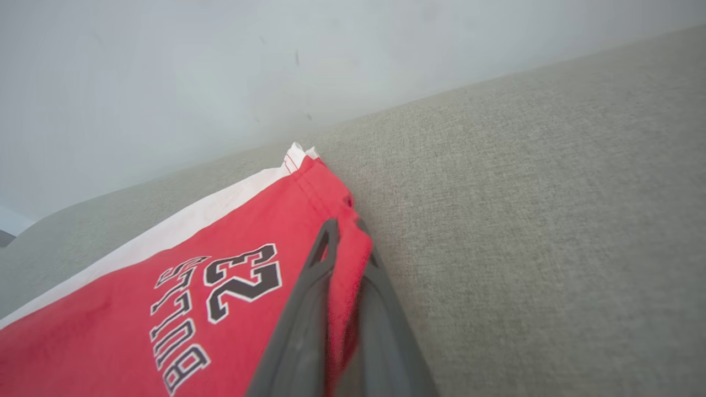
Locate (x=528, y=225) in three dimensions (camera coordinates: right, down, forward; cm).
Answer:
(7.3, 1.1, 11.1)

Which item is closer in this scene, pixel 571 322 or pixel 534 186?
pixel 571 322

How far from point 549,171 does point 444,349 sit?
0.097 metres

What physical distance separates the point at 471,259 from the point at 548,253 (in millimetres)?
29

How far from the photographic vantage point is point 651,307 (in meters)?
0.084

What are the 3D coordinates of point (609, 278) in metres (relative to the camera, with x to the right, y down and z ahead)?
(0.092, 0.029, 0.093)

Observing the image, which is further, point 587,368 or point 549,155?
point 549,155

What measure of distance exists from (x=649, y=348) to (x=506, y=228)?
0.056m

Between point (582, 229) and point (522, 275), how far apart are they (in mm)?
33

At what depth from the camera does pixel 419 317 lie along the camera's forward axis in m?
0.098

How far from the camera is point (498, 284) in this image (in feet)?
0.326

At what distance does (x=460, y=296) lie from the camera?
99mm

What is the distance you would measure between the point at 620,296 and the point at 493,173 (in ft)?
0.220

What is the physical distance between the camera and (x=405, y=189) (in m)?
0.140

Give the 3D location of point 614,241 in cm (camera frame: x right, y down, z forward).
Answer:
(10.0, 1.7, 10.0)

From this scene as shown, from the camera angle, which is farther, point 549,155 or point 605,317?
point 549,155

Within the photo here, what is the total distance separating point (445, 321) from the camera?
0.313ft

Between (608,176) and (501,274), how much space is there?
72mm

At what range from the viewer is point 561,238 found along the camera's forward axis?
0.345 feet

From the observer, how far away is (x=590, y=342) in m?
0.083

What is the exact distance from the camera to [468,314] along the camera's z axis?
95 mm
